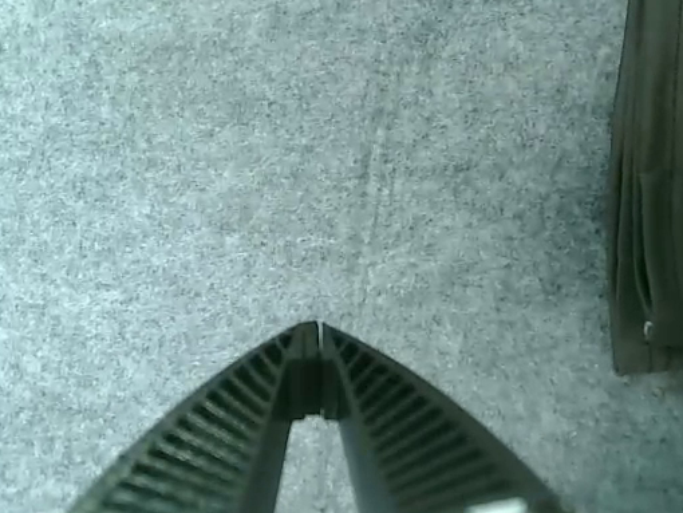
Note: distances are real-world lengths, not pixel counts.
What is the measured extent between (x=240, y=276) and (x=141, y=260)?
2.04 inches

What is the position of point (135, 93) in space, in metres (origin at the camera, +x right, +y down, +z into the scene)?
(-0.103, -0.082, 0.304)

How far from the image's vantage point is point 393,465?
9.1 centimetres

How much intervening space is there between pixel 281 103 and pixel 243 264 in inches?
3.09

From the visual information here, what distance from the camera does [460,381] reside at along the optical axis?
257 millimetres

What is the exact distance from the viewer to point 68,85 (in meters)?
0.31

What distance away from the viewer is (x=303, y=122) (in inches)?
11.14

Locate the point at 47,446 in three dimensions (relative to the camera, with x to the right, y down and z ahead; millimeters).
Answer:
(-142, 92, 300)

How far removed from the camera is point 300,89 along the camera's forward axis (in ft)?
0.93

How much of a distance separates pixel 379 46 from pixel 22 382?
0.782ft

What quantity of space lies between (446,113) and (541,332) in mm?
104

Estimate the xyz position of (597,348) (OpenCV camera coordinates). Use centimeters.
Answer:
(10.4, 3.8, 24.6)

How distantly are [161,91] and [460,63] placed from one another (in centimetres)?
14.7

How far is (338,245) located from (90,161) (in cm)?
13.6

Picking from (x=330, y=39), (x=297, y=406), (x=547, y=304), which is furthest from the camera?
(x=330, y=39)

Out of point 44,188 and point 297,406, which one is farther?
point 44,188

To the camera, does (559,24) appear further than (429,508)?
Yes

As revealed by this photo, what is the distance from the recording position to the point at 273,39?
0.940 ft

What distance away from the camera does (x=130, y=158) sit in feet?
0.99

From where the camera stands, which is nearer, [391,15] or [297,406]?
[297,406]

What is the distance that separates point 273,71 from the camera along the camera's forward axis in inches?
11.29

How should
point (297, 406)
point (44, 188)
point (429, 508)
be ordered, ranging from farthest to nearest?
point (44, 188) → point (297, 406) → point (429, 508)

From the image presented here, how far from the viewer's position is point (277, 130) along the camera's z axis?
0.29 meters
